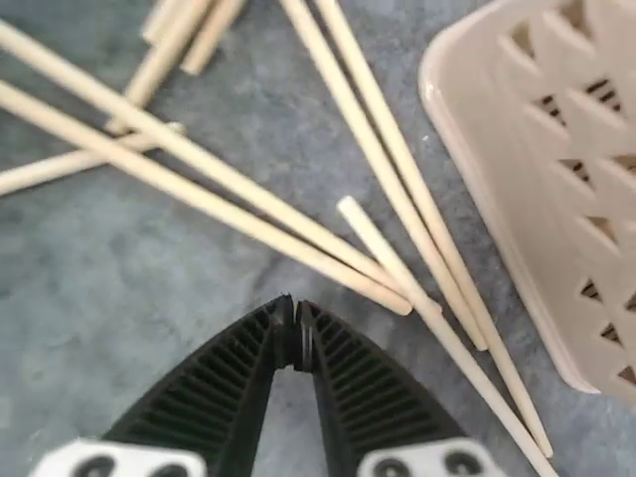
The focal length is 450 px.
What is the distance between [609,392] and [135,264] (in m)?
0.162

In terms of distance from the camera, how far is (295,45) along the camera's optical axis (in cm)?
14.1

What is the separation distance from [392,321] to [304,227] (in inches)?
1.82

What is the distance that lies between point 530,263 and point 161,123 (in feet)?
0.416

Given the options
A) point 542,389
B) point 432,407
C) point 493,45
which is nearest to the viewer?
point 432,407

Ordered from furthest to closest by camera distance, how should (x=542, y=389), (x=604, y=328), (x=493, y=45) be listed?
(x=542, y=389), (x=604, y=328), (x=493, y=45)

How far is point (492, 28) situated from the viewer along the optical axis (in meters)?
0.112

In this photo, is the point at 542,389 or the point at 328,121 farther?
the point at 542,389

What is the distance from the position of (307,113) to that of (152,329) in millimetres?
84

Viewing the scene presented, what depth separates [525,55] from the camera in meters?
0.105

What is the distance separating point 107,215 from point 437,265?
0.354ft

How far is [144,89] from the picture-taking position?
0.131 metres

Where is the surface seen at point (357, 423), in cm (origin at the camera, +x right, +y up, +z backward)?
(0.5, -3.5, -8.6)

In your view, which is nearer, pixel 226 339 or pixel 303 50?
pixel 226 339

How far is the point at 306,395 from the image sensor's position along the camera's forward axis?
15.3 centimetres

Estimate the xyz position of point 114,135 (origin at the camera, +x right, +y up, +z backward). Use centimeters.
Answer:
(-6.3, 3.1, -13.3)

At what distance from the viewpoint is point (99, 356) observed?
0.139 metres

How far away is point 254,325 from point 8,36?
10.4cm

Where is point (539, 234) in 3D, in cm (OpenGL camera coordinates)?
(6.5, 0.2, -13.8)

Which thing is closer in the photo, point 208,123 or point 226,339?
point 226,339

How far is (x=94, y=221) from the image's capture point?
134mm

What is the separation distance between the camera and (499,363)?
0.546 ft

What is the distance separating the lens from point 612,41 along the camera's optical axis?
84 millimetres
